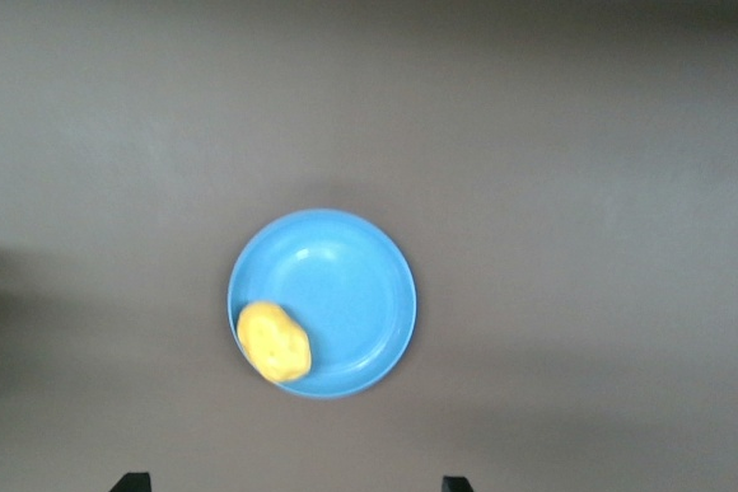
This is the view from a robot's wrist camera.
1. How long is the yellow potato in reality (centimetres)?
I'd put the yellow potato at 8.7 cm.
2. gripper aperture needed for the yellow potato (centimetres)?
Best guess: 6.1 cm.
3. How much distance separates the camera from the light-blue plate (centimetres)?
Its depth is about 53.0 cm.
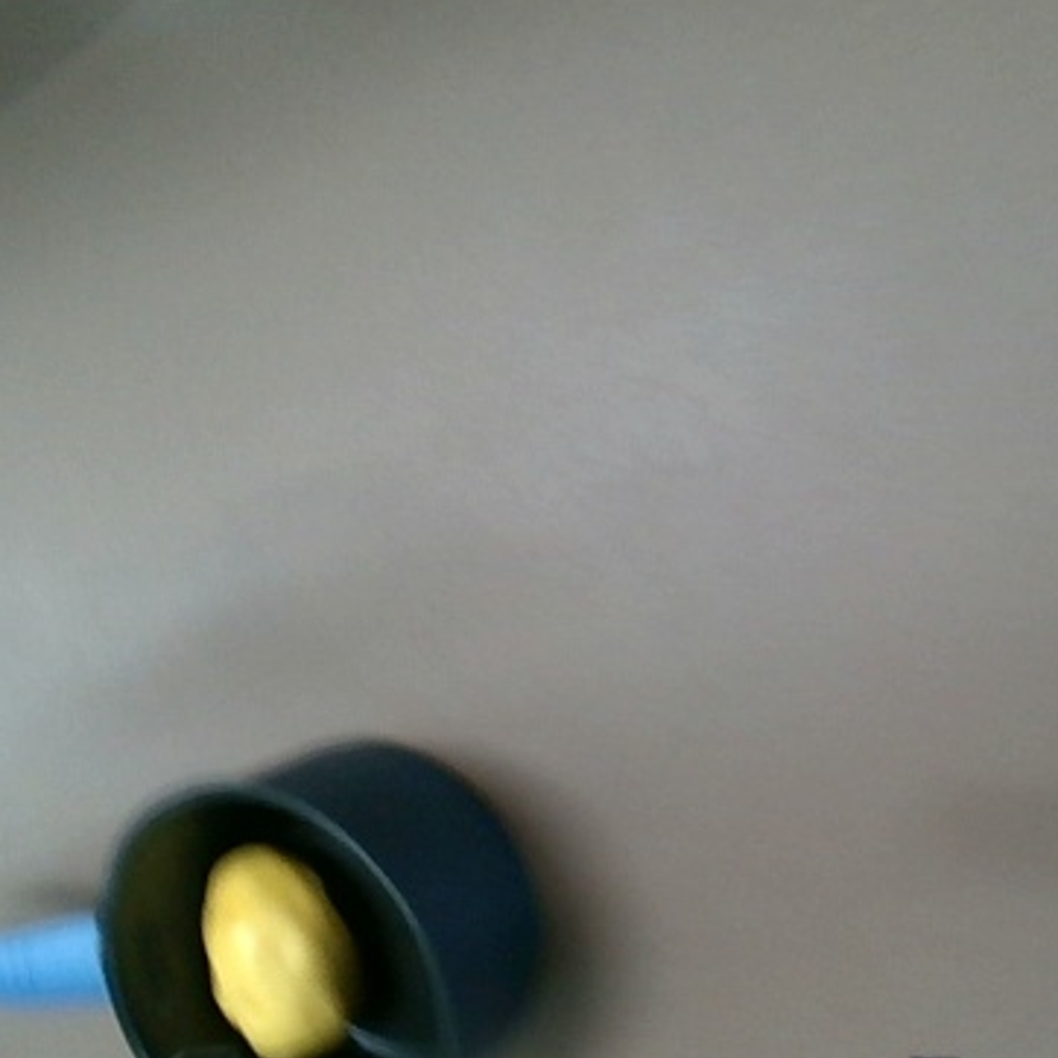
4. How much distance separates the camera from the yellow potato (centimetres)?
Its depth is about 46.0 cm.
